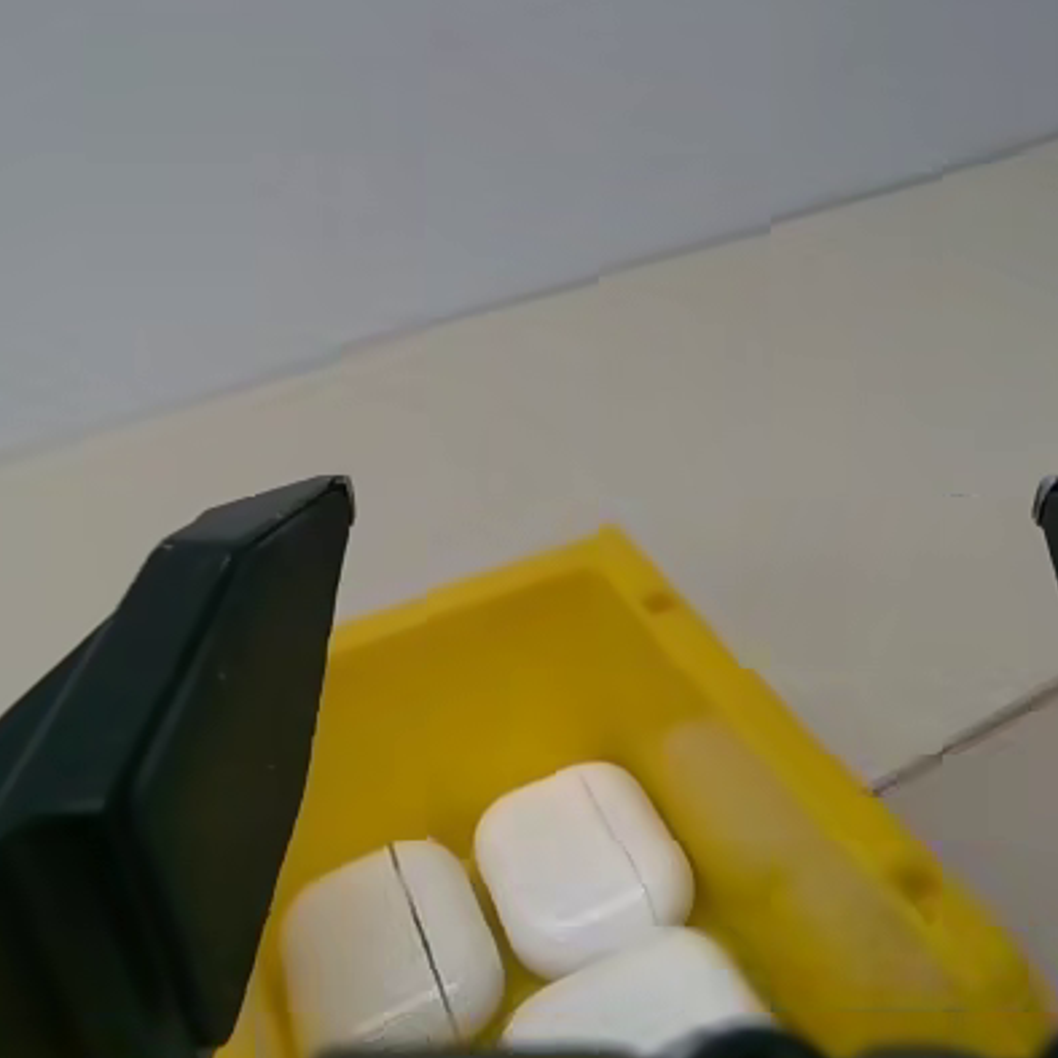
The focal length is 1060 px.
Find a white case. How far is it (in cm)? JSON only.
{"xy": [584, 871], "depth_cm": 23.4}
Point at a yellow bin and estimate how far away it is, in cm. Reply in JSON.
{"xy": [565, 656], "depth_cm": 25.8}
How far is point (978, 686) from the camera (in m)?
0.30
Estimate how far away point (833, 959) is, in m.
0.19
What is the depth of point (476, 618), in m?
0.25
